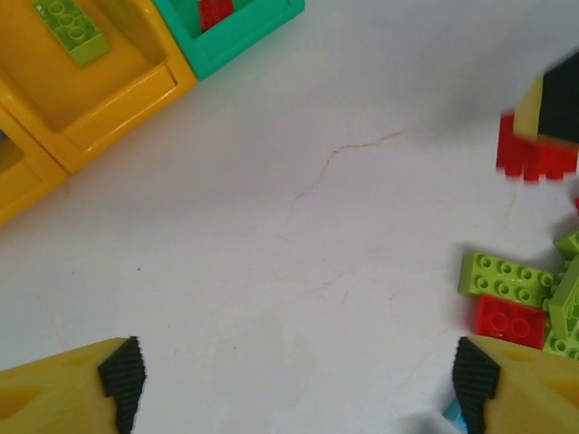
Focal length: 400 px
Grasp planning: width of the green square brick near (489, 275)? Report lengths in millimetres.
29 millimetres

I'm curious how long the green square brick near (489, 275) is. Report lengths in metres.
0.066 metres

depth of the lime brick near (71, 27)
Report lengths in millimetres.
332 millimetres

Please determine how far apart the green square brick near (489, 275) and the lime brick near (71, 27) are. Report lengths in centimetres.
39.1 centimetres

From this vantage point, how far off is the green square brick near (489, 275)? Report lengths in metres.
0.301 metres

